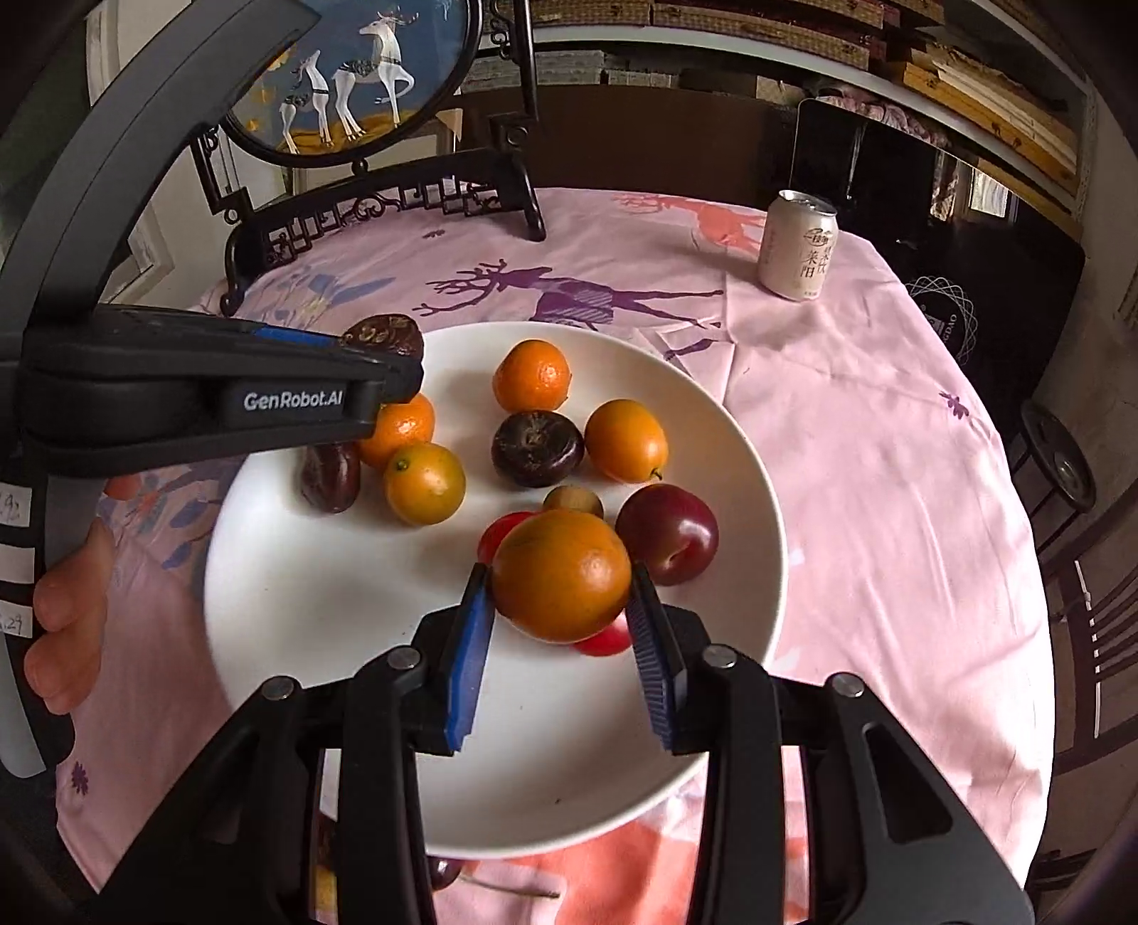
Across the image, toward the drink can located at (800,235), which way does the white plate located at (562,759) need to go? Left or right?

Right.

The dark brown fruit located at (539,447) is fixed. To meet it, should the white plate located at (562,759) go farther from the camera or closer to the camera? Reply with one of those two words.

Farther.

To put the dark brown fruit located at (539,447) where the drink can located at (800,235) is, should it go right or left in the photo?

Right.

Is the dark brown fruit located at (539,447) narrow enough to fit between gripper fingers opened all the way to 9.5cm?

Yes.

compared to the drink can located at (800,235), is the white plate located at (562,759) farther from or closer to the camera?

Closer.

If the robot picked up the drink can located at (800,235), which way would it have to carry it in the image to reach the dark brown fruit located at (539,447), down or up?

Down.

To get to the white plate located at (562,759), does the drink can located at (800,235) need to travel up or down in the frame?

Down.

